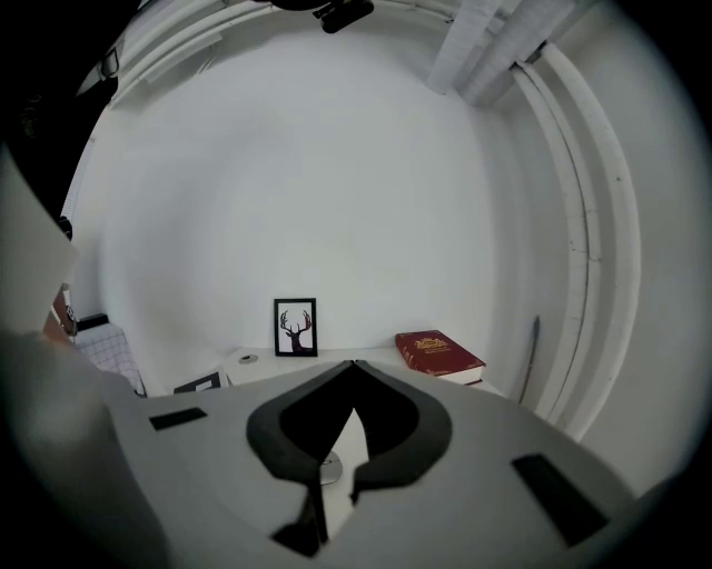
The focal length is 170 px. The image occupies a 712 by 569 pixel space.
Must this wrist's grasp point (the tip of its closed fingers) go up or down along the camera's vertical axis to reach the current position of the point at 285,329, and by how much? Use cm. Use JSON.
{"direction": "down", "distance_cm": 11.8}

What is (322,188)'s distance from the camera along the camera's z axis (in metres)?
0.552

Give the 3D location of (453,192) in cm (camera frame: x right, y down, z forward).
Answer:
(38.6, -35.3, 57.5)

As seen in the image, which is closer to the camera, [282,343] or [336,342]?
[282,343]

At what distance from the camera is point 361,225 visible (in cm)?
56.8

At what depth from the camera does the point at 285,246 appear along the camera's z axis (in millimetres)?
560

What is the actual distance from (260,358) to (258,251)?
0.377 metres

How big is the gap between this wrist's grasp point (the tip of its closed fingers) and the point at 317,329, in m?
0.510

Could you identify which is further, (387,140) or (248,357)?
(387,140)

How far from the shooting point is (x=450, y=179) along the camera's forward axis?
571 mm

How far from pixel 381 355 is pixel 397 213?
0.501m

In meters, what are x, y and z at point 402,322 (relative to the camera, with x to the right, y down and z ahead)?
(0.166, 0.157, 0.599)

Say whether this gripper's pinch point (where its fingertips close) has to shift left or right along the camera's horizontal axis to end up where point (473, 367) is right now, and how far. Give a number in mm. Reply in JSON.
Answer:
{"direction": "right", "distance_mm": 294}

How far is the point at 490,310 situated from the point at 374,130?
2.956ft

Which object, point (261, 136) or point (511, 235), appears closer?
point (261, 136)

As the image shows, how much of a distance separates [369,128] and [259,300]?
804mm

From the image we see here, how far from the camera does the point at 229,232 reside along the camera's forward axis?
1.780 ft

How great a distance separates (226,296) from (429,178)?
0.919 metres

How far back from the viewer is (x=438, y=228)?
1.911ft

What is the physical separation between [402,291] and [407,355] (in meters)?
0.223

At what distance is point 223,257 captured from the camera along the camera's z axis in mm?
547

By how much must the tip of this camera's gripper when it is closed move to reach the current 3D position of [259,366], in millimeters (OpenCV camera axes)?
(-301, 219, 347)

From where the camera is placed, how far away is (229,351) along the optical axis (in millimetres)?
560

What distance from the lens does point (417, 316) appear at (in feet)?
1.969

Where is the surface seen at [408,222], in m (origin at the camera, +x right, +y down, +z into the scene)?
(0.187, -0.210, 0.576)
